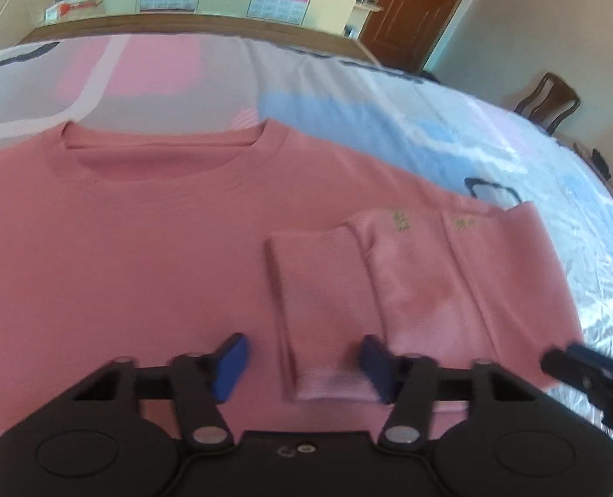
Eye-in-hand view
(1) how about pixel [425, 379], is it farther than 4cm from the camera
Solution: Yes
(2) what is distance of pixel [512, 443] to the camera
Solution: 4.8cm
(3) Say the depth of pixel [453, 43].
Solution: 259.5cm
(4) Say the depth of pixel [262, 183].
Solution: 21.2cm
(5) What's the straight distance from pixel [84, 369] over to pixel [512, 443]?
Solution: 16.1cm
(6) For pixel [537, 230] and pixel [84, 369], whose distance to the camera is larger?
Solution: Pixel [537, 230]
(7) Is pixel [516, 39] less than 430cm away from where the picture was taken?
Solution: Yes
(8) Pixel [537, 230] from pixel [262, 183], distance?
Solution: 24.2cm
